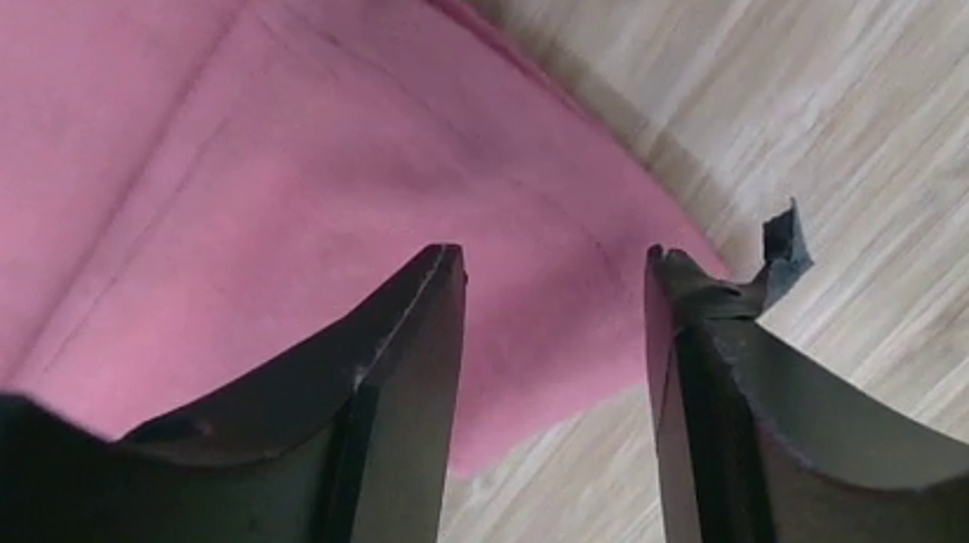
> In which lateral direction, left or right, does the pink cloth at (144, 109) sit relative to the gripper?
left
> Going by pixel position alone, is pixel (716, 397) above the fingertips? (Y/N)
N
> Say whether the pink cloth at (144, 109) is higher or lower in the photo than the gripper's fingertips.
higher
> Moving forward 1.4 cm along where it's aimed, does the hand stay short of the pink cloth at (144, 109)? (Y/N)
Y
